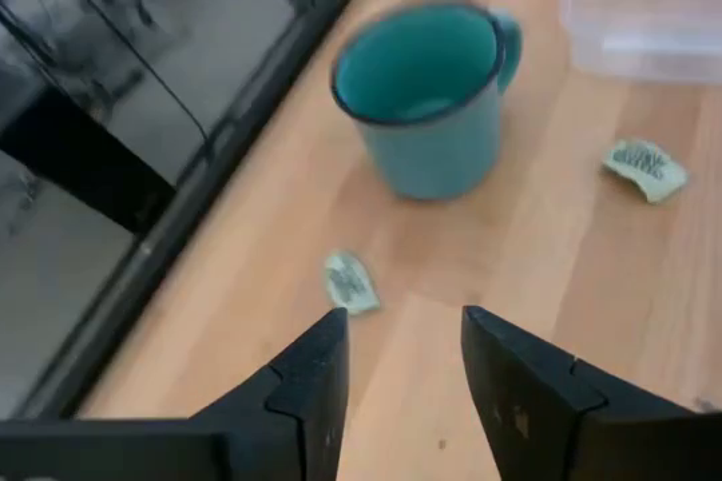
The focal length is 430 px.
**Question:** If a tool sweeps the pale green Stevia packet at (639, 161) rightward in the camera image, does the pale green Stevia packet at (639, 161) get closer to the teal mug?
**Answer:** no

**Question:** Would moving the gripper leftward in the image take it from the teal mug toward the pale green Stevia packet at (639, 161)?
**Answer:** no

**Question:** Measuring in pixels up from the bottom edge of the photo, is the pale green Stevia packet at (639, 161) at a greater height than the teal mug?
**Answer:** no

